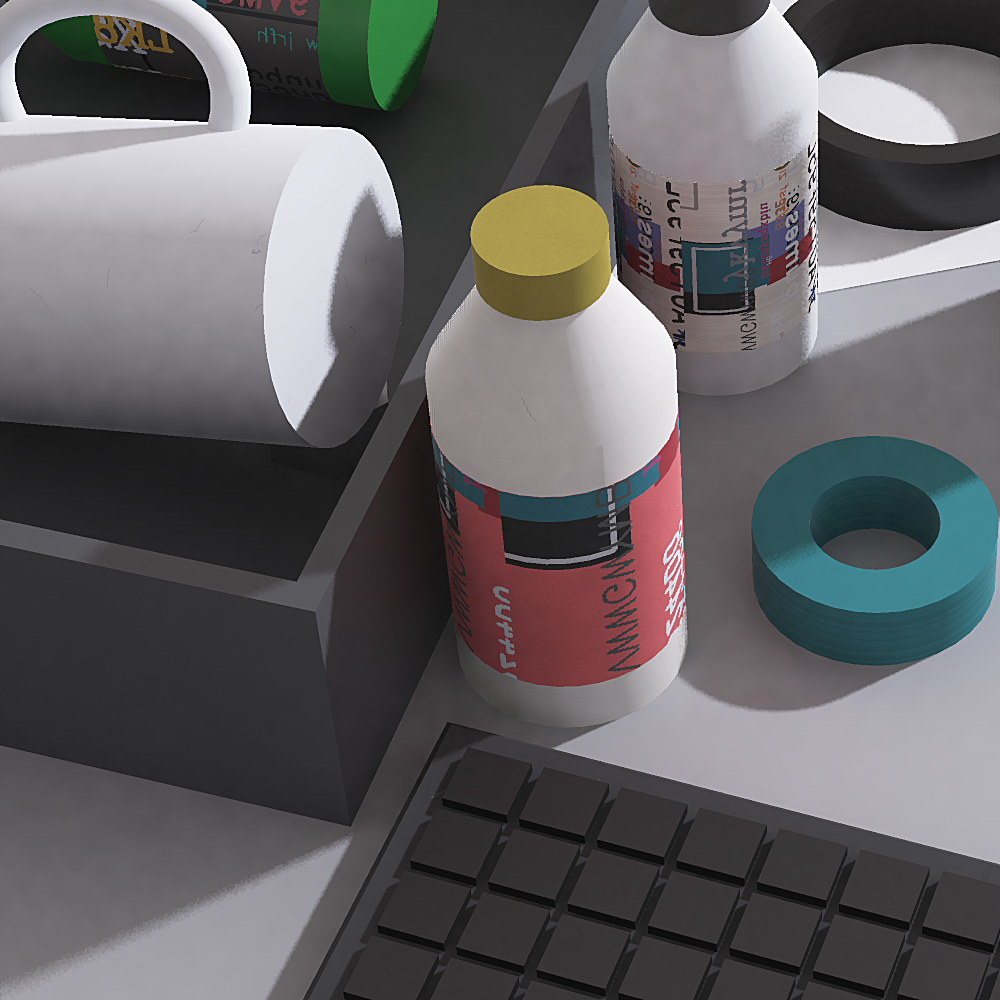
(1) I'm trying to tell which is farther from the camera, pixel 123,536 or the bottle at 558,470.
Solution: Pixel 123,536.
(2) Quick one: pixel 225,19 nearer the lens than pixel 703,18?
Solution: No.
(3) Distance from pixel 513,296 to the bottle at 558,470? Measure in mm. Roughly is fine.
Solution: Approx. 42 mm.
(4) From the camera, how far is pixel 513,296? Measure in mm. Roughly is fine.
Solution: Approx. 690 mm.
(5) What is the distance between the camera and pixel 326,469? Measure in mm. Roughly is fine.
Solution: Approx. 827 mm.
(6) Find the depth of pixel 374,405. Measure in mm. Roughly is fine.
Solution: Approx. 816 mm.
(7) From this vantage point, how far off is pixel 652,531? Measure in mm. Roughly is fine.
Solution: Approx. 734 mm.
